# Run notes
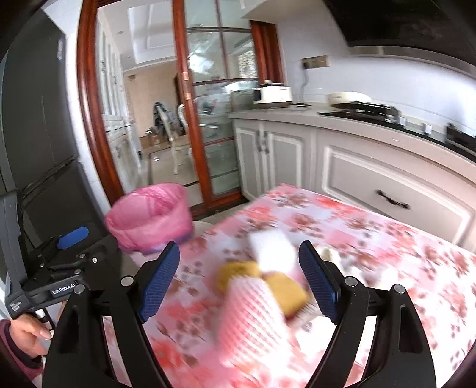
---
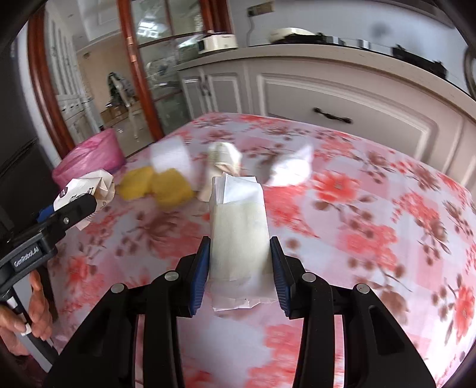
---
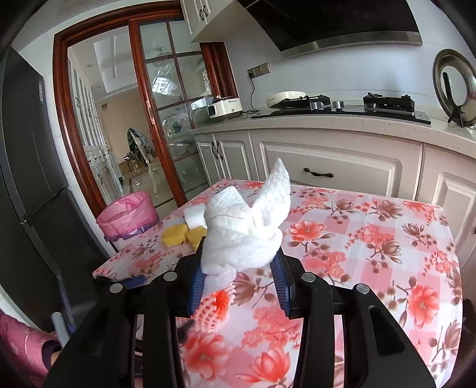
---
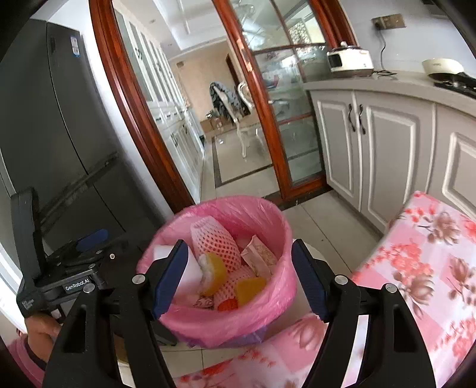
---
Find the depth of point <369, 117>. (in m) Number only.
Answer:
0.534
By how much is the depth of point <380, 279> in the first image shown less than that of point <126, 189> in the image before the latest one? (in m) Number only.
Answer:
3.233
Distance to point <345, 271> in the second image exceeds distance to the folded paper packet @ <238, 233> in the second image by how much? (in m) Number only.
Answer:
0.035
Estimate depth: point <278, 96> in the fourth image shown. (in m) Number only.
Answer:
1.041
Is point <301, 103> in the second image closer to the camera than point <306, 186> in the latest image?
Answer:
Yes.
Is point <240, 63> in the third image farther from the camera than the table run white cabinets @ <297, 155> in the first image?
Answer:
Yes.
